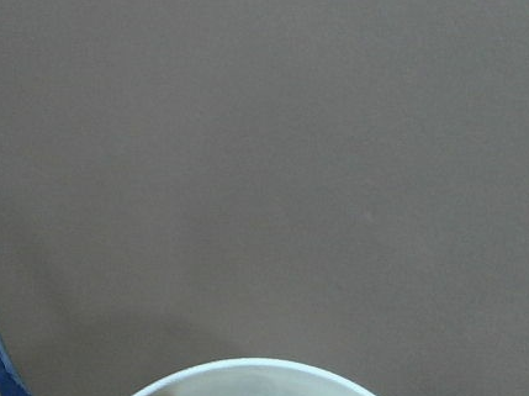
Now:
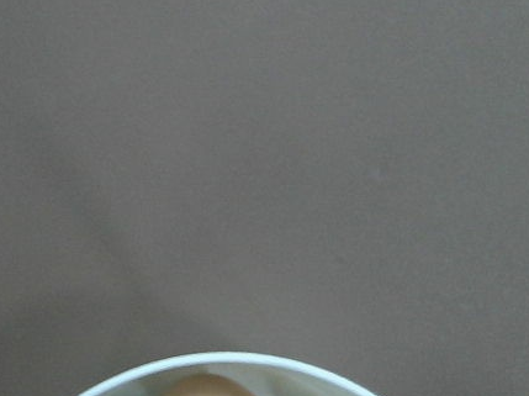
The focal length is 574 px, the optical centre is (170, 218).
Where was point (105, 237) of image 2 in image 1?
[144, 267]
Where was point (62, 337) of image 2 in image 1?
[107, 351]
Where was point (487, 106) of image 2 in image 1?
[458, 161]
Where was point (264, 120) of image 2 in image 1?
[276, 171]
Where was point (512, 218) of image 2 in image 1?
[480, 253]
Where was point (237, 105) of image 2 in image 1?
[253, 158]
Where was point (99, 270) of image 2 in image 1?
[139, 295]
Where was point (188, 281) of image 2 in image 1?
[213, 304]
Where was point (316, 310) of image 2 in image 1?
[320, 329]
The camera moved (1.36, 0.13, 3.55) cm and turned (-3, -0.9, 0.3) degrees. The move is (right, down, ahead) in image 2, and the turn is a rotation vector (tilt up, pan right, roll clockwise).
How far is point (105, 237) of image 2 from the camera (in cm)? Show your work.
In image 1: (144, 267)
Lens distortion: small
Without the rotation = (144, 267) rotated by (3, 0.9, -0.3) degrees = (153, 237)
Parallax in x = 153 - 105 = 48 px
Pixels from centre = 153 - 170 = -17 px
Depth = (focal length × move right - pixels from centre × move ahead) / parallax = (574 × 1.36 - (-17) × 3.55) / 48 = (780.64 - (-60.35)) / 48 = 840.99 / 48 = 17.5 cm
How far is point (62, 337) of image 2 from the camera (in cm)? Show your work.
In image 1: (107, 351)
Lens distortion: small
Without the rotation = (107, 351) rotated by (3, 0.9, -0.3) degrees = (117, 320)
Parallax in x = 117 - 62 = 55 px
Pixels from centre = 117 - 170 = -53 px
Depth = (focal length × move right - pixels from centre × move ahead) / parallax = (574 × 1.36 - (-53) × 3.55) / 55 = (780.64 - (-188.15)) / 55 = 968.79 / 55 = 17.6 cm
